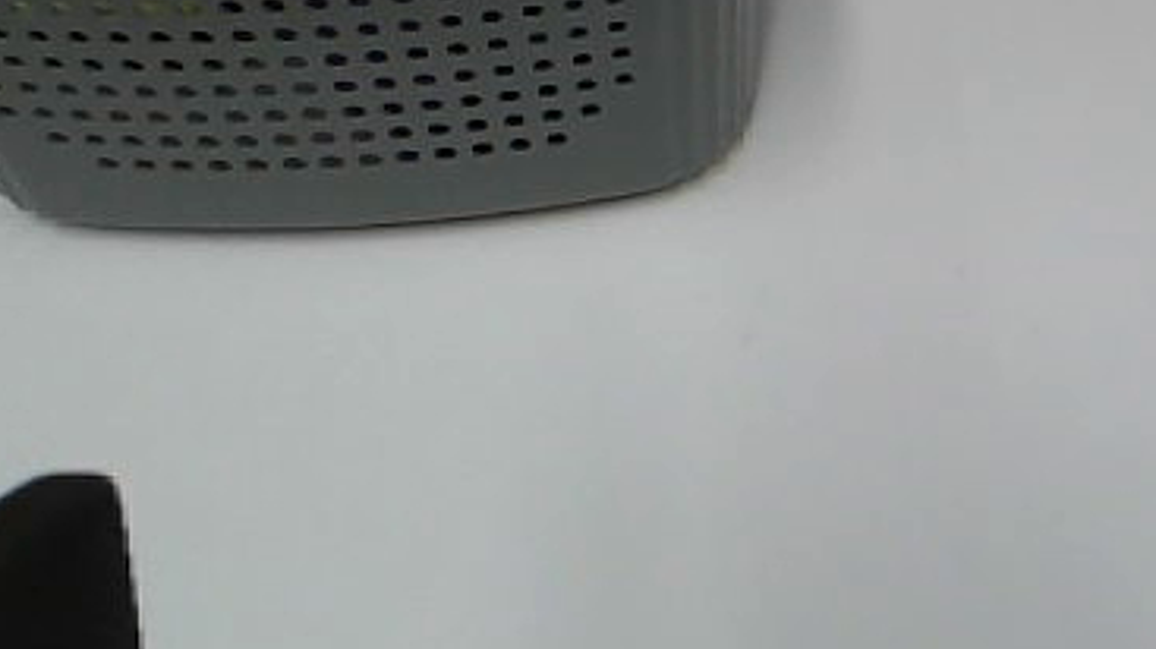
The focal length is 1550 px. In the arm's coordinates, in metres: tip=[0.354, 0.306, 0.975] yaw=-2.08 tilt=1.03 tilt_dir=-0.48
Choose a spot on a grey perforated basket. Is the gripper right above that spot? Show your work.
Grey perforated basket: pixel (363, 14)
Going straight down, the gripper lands: below the image
Gap right in the image ≈ -0.091 m
Gap up in the image ≈ 0.204 m
Image right, in the arm's axes = (cos(yaw), sin(yaw)) = (cos(-2.08), sin(-2.08)) = (-0.487, -0.873)
Image up, in the arm's axes = (-sin(yaw), cos(yaw)) = (0.873, -0.487)
Move = gap right × image right + gap up × image up = -0.091 × (-0.487, -0.873) + 0.204 × (0.873, -0.487) = (0.222, -0.020) m
Target = tip + move = (0.354, 0.306) + (0.222, -0.020) = (0.576, 0.286) m
Distance to move = √(0.222² + (-0.020)²) = 0.223 m
Lined up (within 0.02 m)? 0.223 ≥ 0.02, so no
